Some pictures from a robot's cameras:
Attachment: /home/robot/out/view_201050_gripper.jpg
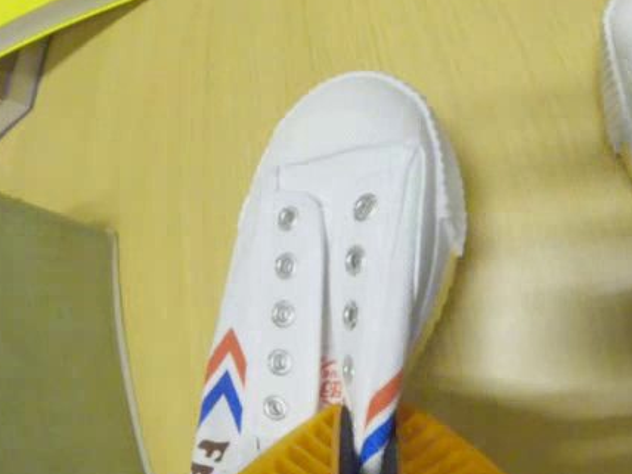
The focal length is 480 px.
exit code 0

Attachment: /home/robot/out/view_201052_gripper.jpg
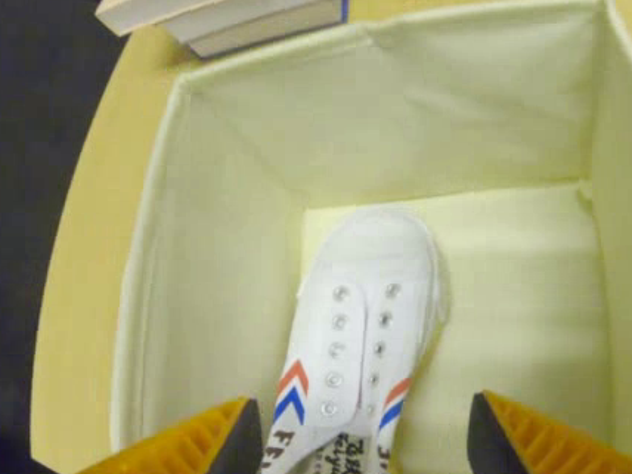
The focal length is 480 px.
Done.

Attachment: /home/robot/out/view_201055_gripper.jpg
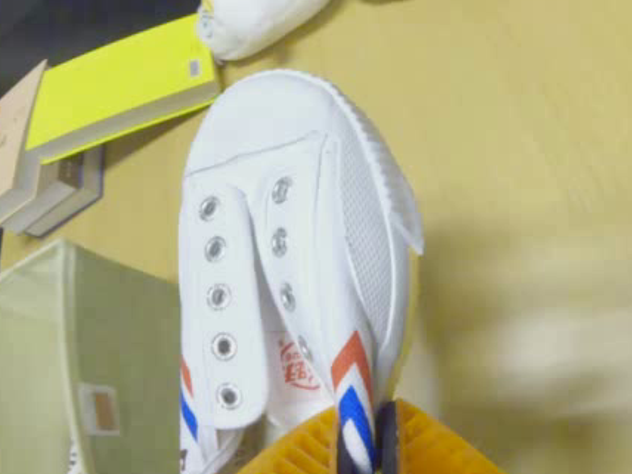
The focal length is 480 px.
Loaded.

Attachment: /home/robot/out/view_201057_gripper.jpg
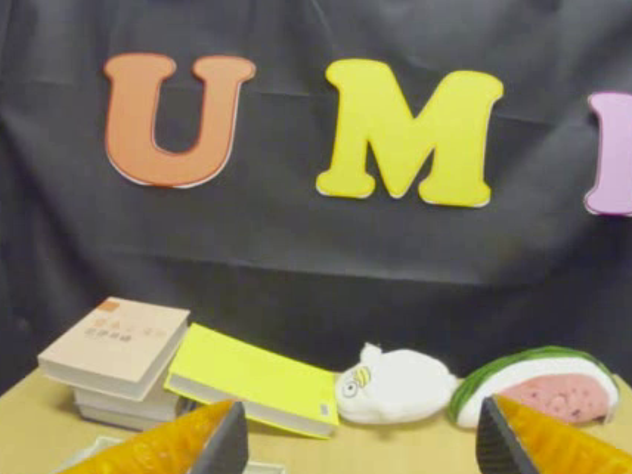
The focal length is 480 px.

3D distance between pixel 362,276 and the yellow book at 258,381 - 34.8 cm
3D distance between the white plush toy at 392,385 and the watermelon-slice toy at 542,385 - 24.0 cm
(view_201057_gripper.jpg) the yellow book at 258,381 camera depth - 67.4 cm
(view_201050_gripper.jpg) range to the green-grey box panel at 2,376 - 20.5 cm
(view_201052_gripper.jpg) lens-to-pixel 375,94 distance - 19.7 cm
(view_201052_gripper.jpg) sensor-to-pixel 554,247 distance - 26.0 cm
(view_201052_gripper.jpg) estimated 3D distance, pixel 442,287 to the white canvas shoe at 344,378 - 8.2 cm
